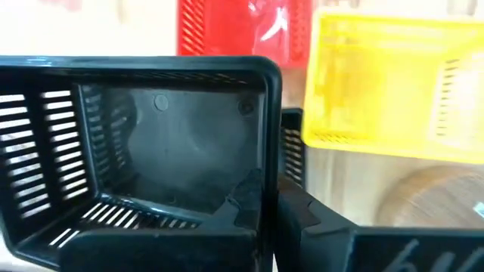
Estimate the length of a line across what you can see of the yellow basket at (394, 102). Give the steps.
Real size: about 12.3 cm
Edges: (392, 154), (401, 18)
Size in the image = sqrt((401 - 392)^2 + (154 - 18)^2) = 136 px
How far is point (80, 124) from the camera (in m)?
0.165
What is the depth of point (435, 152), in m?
0.230
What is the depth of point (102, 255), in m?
0.033
